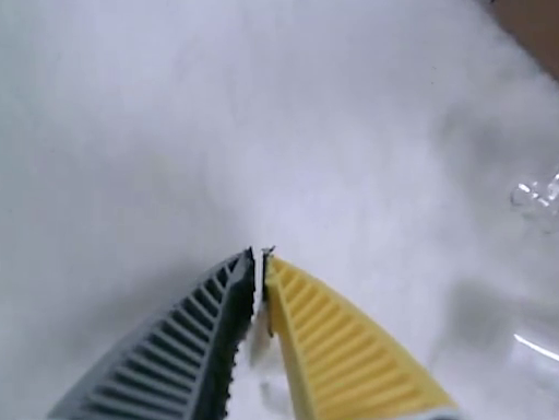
Tell me how far it is between the spot at (330, 275) and the spot at (306, 175). I need it in centimetres. Number only.
3.0
Camera distance of the spot at (347, 386) in centimetres? Number only.
9.1
What's the camera's distance to the spot at (150, 151) in centimetres? Number only.
14.2
distance from the spot at (347, 386) to the spot at (150, 151) in centimetres? Number only.
8.6
